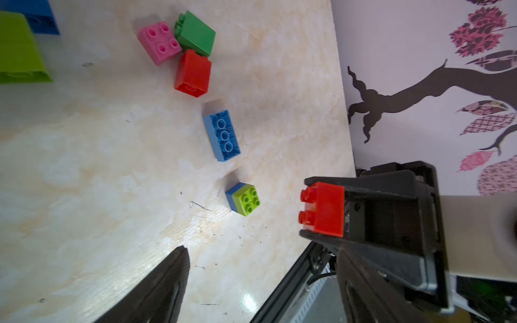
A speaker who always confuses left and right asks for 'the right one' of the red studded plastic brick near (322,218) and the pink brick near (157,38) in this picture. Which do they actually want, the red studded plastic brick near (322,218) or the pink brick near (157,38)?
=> The pink brick.
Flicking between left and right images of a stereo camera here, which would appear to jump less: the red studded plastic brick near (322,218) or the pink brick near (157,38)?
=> The pink brick.
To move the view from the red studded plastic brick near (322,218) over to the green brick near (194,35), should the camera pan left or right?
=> Left.
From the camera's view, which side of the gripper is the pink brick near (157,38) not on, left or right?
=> Right.
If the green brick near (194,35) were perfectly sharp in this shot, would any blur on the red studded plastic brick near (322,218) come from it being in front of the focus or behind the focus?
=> In front of the focus.
